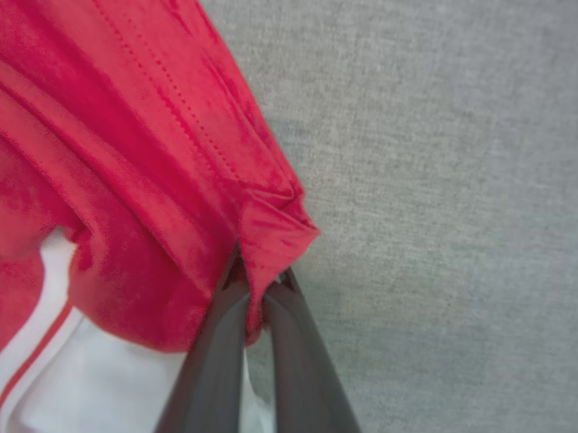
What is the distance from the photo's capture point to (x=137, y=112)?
0.08m

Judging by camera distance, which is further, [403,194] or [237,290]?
[403,194]

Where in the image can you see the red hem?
(277,230)

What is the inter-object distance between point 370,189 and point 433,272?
37 mm

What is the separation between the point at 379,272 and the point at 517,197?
52 millimetres

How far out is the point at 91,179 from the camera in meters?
0.08

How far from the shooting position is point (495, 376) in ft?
0.41

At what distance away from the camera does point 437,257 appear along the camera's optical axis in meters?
0.11

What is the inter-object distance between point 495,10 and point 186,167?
0.341 feet

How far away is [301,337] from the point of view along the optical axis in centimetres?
6.5

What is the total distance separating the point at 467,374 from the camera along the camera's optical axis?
12.4cm

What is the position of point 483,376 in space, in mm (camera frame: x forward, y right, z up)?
(125, 73, -61)

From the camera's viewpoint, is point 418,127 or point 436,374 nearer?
point 418,127

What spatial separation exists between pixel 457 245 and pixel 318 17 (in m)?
0.09

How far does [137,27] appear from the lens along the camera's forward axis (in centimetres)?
7.9

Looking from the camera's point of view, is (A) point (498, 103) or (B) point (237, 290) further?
(A) point (498, 103)

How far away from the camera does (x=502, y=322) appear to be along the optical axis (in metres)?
0.12

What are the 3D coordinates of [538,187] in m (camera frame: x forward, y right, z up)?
(0.111, 0.082, 0.010)
